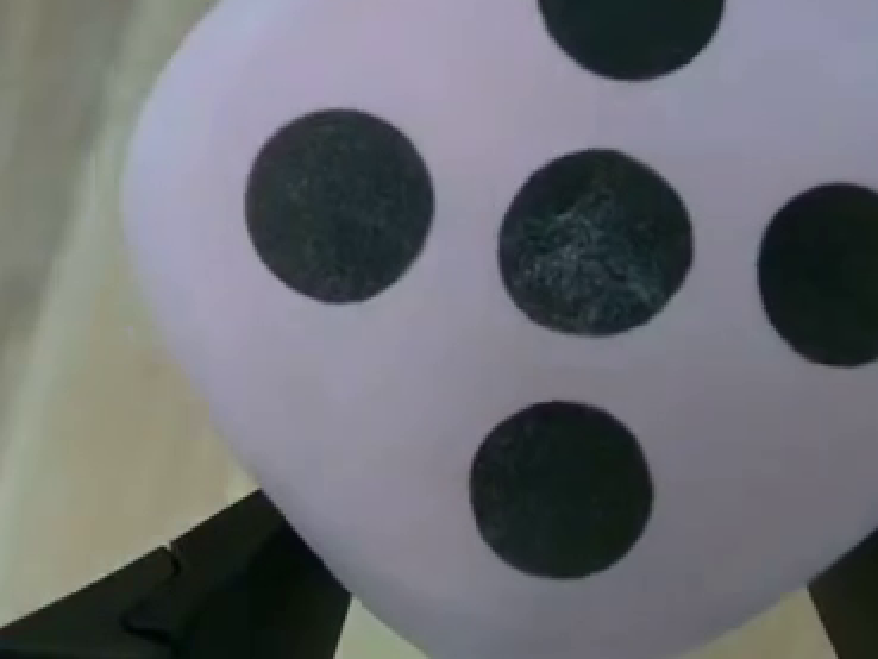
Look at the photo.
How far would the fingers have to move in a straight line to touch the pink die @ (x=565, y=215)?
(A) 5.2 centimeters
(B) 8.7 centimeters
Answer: A
